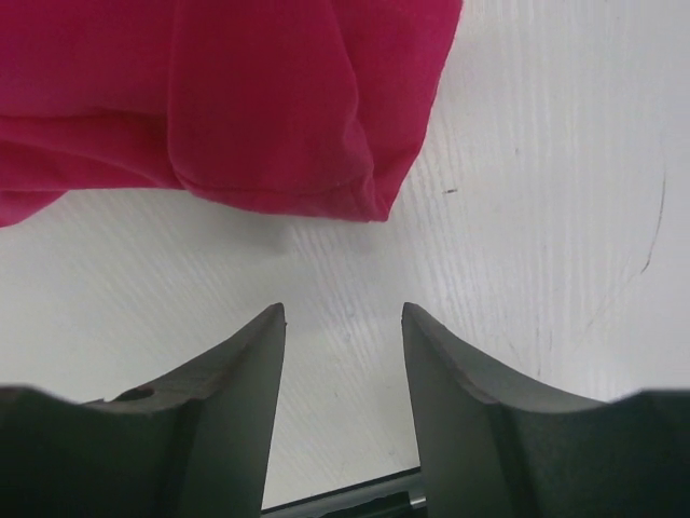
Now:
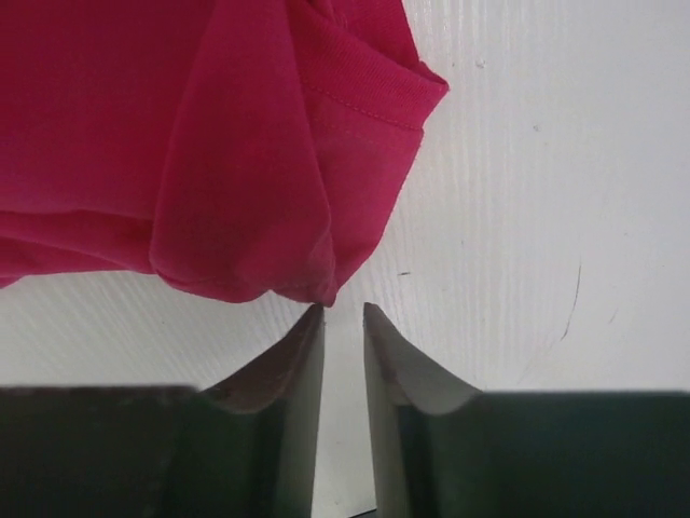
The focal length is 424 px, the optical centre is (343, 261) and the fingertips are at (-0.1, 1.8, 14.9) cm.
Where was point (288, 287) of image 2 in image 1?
[319, 197]
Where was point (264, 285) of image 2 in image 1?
[292, 193]
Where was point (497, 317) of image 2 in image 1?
[562, 244]
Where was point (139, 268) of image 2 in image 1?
[162, 176]
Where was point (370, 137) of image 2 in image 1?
[398, 5]
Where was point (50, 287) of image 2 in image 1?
[86, 211]
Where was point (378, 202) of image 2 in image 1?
[416, 90]
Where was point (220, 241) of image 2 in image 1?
[240, 140]
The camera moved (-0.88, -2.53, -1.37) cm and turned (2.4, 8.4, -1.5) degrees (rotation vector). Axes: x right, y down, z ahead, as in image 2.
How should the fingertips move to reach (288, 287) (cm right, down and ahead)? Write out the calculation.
Match in image 1: (319, 197)
Lens distortion: small
Without the rotation = (319, 197) rotated by (-2.4, -8.4, 1.5) degrees = (257, 213)
Shift in y = 213 - 287 = -74 px
Pixels from centre = 213 - 261 = -48 px
Depth = (focal length * move down - pixels from centre * move ahead) / shift = (424 * (-2.53) - (-48) * (-1.37)) / (-74) = (-1072.72 - 65.76) / (-74) = -1138.48 / (-74) = 15.4 cm
Right of the camera = (x - centre x) * depth / focal length = (288 - 343) * 15.4 / 424 = -2.0 cm
Down from the camera = (y - centre y) * depth / focal length = (287 - 261) * 15.4 / 424 = 0.9 cm
From the fingertips = (right, down, depth) - fingertips = (-2.0, 0.9, 15.4) - (-0.1, 1.8, 14.9) = (-1.9, -0.9, 0.5) cm
Between the fingers? maybe
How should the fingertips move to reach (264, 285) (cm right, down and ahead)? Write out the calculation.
Match in image 1: (292, 193)
Lens distortion: small
Without the rotation = (292, 193) rotated by (-2.4, -8.4, 1.5) degrees = (229, 207)
Shift in y = 207 - 285 = -78 px
Pixels from centre = 207 - 261 = -54 px
Depth = (focal length * move down - pixels from centre * move ahead) / shift = (424 * (-2.53) - (-54) * (-1.37)) / (-78) = (-1072.72 - 73.98) / (-78) = -1146.7 / (-78) = 14.7 cm
Right of the camera = (x - centre x) * depth / focal length = (264 - 343) * 14.7 / 424 = -2.7 cm
Down from the camera = (y - centre y) * depth / focal length = (285 - 261) * 14.7 / 424 = 0.8 cm
From the fingertips = (right, down, depth) - fingertips = (-2.7, 0.8, 14.7) - (-0.1, 1.8, 14.9) = (-2.6, -1.0, -0.2) cm
Between the fingers? maybe
